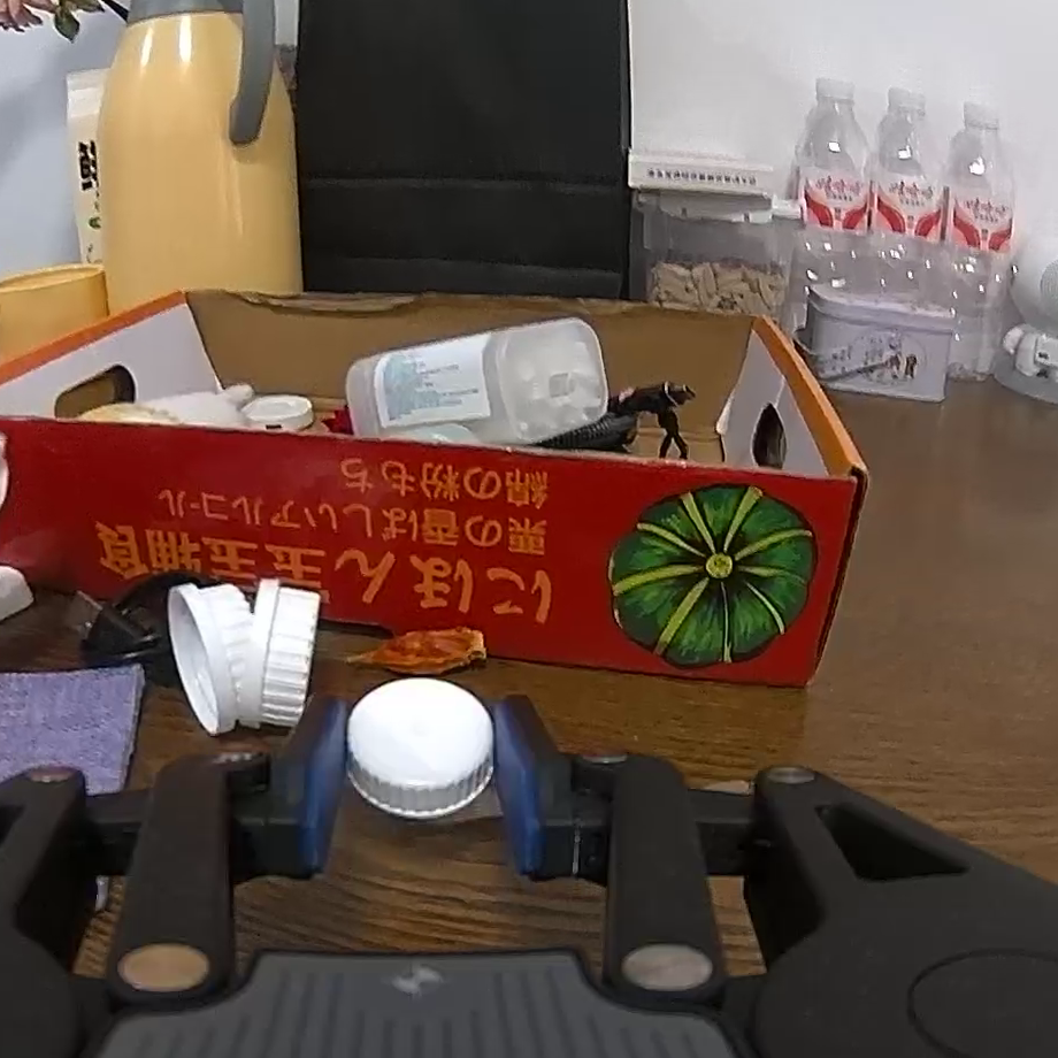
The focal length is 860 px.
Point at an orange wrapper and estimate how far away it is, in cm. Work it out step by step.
Location: (430, 649)
Opposite edges: (354, 659), (486, 649)
Apparent size = √((486 − 354)² + (659 − 649)²) = 132 px
Real size ≈ 4.0 cm
Depth = focal length × real size / apparent size = 860 × 4.0 / 132 = 26.1 cm
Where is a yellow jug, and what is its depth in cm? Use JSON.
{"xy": [200, 169], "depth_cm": 49.2}
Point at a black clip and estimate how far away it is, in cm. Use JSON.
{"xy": [120, 623], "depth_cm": 24.9}
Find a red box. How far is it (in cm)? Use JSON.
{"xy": [419, 537], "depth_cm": 24.5}
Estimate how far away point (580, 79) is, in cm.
52.6
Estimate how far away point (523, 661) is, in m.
0.26
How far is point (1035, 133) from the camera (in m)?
0.52
